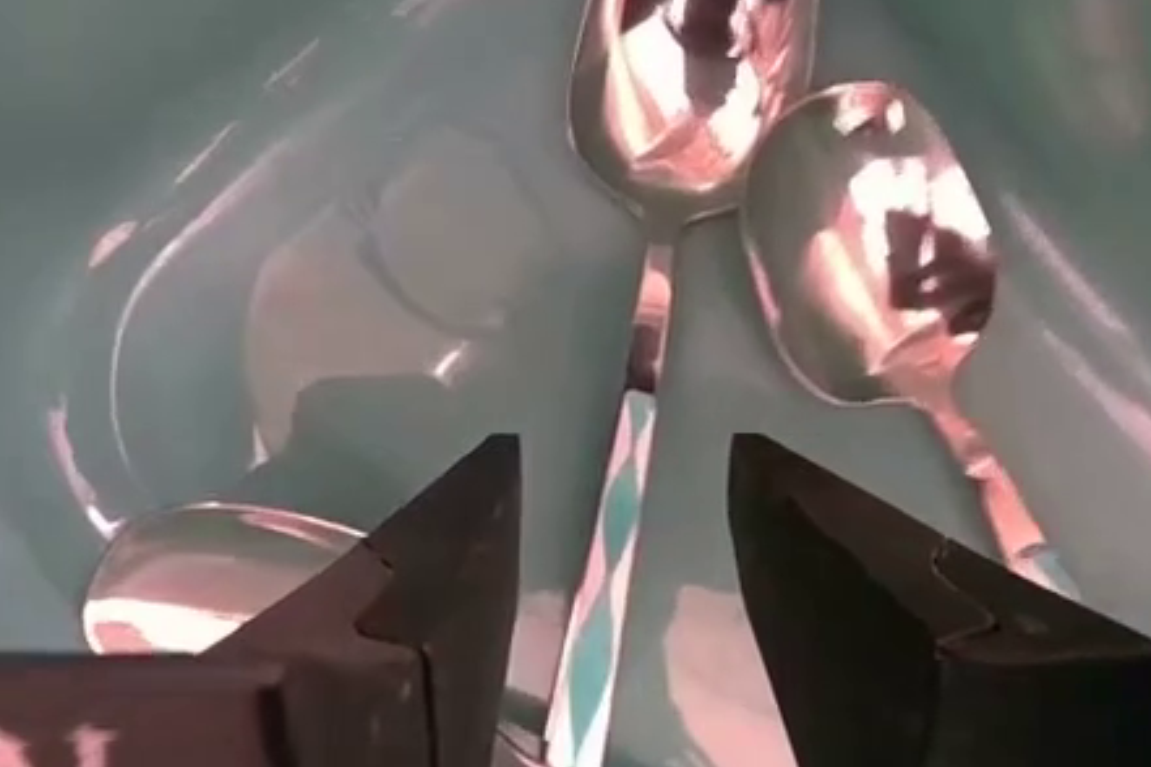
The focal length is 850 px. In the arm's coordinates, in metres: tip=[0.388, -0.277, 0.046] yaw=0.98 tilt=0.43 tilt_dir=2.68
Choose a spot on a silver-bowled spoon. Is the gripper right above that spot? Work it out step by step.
Silver-bowled spoon: pixel (679, 30)
Going straight down, the gripper lands at: (639, 458)
Gap right in the picture ~ 0.005 m
Gap up in the picture ~ 0.064 m
Picture right, in the arm's axes = (cos(yaw), sin(yaw)) = (cos(0.98), sin(0.98)) = (0.557, 0.830)
Picture up, in the arm's axes = (-sin(yaw), cos(yaw)) = (-0.830, 0.557)
Move = gap right * picture right + gap up * picture up = 0.005 * (0.557, 0.830) + 0.064 * (-0.830, 0.557) = (-0.050, 0.040) m
Goal = tip + move = (0.388, -0.277) + (-0.050, 0.040) = (0.338, -0.237) m
Length of the move = sqrt((-0.050)**2 + 0.040**2) = 0.064 m
Lined up (within 0.02 m)? 0.064 >= 0.02, so no
